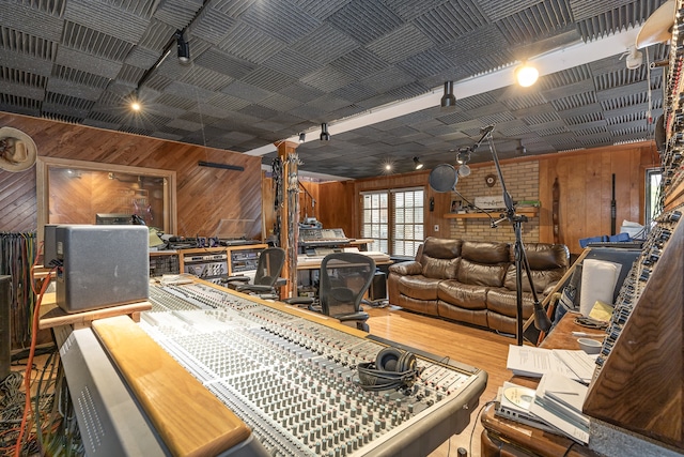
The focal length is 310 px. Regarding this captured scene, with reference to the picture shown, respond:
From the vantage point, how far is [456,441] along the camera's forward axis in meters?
1.90

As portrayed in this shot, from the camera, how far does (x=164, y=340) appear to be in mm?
1062

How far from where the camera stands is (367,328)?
7.73ft

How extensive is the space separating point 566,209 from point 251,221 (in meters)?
5.77

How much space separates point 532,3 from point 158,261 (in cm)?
445

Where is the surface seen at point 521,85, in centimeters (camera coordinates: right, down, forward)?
(163, -130, 284)

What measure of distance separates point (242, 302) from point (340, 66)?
2211mm

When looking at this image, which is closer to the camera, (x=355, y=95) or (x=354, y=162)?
(x=355, y=95)

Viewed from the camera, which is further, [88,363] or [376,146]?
[376,146]

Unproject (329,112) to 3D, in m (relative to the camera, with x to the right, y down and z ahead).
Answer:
(-0.16, -1.46, 3.94)

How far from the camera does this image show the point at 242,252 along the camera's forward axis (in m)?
4.86

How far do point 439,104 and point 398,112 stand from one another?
572 millimetres

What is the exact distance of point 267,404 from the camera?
0.71 meters

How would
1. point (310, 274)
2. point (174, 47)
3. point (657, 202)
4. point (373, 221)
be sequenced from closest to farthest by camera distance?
1. point (657, 202)
2. point (174, 47)
3. point (310, 274)
4. point (373, 221)

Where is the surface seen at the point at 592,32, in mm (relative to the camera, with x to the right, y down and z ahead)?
(1830, -1428, 2275)

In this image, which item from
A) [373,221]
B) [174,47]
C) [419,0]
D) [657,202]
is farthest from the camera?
[373,221]

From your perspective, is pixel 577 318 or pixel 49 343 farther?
pixel 49 343

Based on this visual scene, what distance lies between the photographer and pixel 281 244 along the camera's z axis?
199 inches

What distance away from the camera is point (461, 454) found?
1.20 meters

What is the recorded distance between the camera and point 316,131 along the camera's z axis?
15.7 ft

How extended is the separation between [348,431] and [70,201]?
16.5ft

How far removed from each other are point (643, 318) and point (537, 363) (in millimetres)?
724

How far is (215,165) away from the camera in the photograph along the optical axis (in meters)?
5.29
